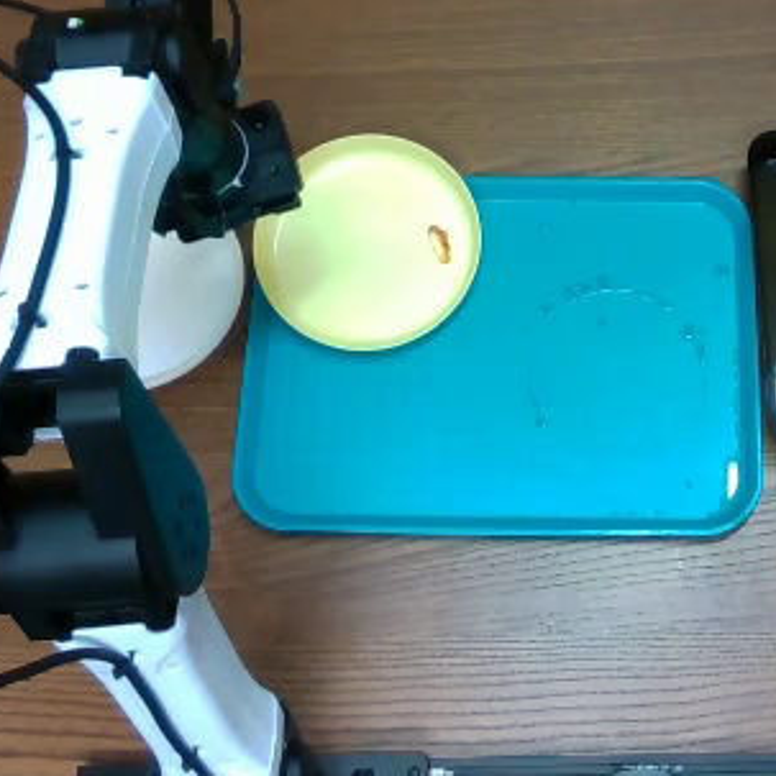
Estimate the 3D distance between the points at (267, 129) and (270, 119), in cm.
0.7
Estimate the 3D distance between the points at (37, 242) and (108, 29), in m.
0.14
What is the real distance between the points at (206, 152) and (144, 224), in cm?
13.9
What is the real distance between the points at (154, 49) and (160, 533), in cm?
24.6
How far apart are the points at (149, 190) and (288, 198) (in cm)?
20.9
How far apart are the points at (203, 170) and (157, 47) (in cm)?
14.1
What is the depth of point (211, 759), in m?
0.64
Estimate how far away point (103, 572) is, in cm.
49.5
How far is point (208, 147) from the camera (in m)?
0.70
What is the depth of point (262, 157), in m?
0.77
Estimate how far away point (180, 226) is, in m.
0.76
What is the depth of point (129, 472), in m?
0.47
